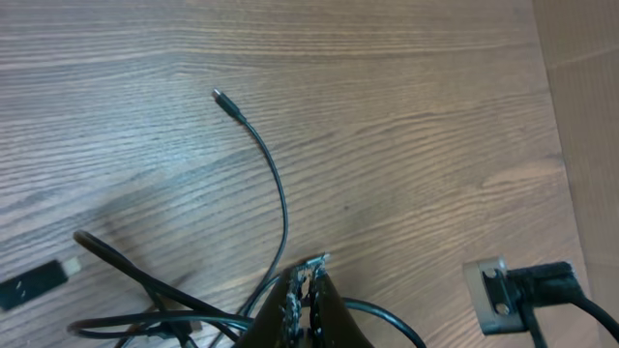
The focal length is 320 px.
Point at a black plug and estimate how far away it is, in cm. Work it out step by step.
Pixel: (34, 283)
Edges: (33, 269), (43, 293)
Size in pixels = √((43 − 33)² + (293 − 269)²) = 26 px
Real size ≈ 2.0 cm
Depth = focal length × real size / size in pixels = 320 × 2.0 / 26 = 24.6 cm
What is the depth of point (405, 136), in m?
0.410
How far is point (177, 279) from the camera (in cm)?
27.6
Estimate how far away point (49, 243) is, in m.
0.238
